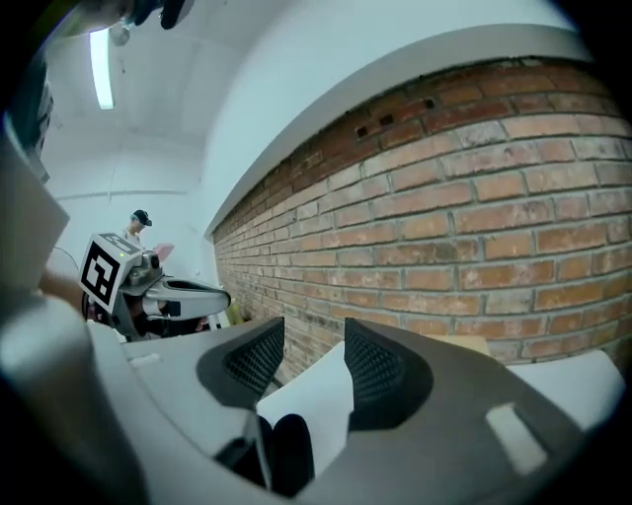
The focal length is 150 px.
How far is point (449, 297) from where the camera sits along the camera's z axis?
251mm

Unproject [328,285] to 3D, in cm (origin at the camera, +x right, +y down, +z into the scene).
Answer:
(4.3, 13.4, 49.5)

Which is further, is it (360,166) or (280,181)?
(280,181)

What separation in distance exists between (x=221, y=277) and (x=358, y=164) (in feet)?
6.700

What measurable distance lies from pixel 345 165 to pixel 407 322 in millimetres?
467

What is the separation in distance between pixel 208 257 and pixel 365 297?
229.8 cm

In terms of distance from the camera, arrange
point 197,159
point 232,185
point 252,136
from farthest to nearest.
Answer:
point 197,159 → point 232,185 → point 252,136

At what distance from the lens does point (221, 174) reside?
897 mm

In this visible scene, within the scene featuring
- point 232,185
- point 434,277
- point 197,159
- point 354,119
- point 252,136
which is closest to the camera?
point 434,277

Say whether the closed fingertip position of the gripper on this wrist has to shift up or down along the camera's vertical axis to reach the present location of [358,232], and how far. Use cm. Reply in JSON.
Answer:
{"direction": "up", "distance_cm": 9.1}

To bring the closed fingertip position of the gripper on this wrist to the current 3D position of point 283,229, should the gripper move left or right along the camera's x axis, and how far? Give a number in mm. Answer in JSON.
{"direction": "left", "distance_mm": 134}

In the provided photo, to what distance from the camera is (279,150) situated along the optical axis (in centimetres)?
48.6

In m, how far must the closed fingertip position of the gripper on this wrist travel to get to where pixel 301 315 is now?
0.563

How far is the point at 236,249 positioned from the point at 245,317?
0.614 meters

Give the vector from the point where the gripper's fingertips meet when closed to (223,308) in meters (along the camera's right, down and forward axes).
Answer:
(-0.112, 0.028, 0.061)

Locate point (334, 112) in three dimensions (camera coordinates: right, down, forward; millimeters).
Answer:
(52, -374, 335)

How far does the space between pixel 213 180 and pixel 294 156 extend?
0.988 metres

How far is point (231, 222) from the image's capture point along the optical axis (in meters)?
1.236

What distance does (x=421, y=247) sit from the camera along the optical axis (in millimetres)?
296

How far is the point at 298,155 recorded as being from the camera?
1.798ft

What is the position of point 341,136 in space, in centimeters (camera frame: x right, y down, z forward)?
(8.1, -34.6, 40.7)

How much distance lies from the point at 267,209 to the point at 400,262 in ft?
2.181

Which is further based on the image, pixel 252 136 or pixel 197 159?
pixel 197 159

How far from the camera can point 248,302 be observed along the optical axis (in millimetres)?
1078

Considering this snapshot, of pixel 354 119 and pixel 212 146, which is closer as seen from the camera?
pixel 354 119

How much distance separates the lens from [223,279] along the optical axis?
1.677 m

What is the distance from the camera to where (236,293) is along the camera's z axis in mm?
1307
